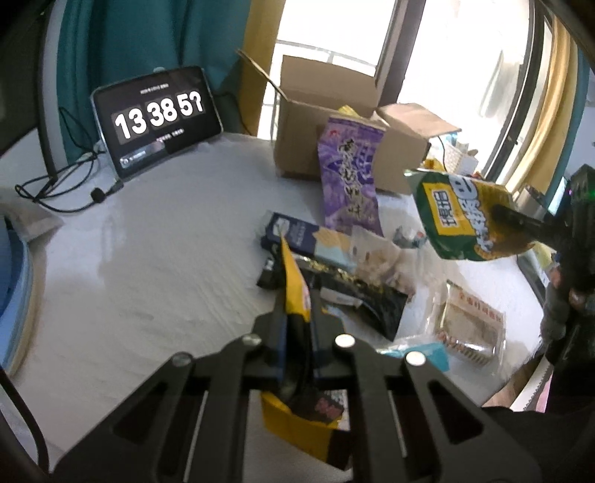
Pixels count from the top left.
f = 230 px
the white worktop at pixel (149, 260)-the yellow packet at pixel (296, 294) closer to camera	the yellow packet
camera-to-spot at pixel (405, 223) distance	14.0 inches
viewer distance to the spot at pixel (408, 319)	8.7 inches
the yellow packet at pixel (296, 294) → the white worktop at pixel (149, 260) length	6.9 inches
